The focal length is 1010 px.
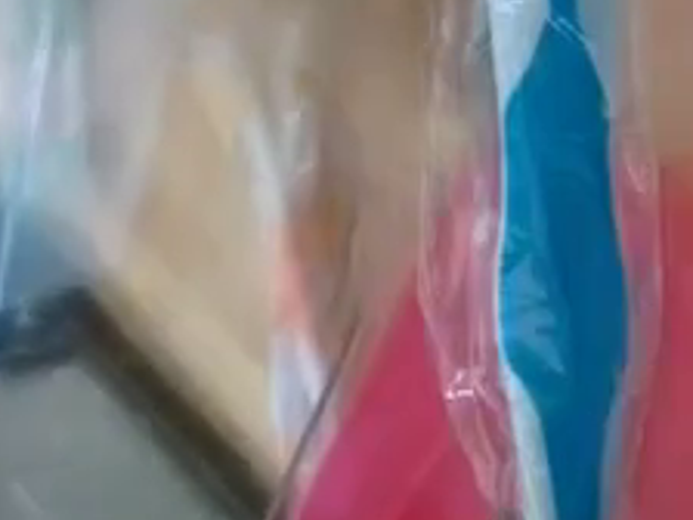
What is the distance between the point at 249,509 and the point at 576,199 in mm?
398

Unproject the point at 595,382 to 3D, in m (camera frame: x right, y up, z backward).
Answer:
(0.022, -0.011, -0.085)

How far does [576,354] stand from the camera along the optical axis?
8.6cm

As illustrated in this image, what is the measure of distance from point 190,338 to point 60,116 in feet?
0.404

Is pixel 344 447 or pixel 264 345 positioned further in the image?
pixel 264 345

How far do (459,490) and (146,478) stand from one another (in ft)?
0.534

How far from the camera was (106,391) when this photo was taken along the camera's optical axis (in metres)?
0.507

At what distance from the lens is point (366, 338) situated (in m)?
0.406

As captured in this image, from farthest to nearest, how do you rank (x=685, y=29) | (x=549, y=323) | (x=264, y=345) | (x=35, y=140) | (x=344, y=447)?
(x=35, y=140) → (x=264, y=345) → (x=344, y=447) → (x=685, y=29) → (x=549, y=323)

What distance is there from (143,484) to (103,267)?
118 mm

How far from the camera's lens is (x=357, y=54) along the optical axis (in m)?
0.382

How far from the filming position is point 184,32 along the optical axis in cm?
44.8

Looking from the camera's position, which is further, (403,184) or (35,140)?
(35,140)

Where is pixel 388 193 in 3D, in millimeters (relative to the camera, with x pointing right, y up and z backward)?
(17, 24, -386)

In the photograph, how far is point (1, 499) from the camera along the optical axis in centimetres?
258.1

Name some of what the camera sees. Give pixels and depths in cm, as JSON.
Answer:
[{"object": "blue brush", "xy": [549, 286], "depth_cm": 8.8}]

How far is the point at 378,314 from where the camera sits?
399 mm

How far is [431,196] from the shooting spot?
37.2 cm
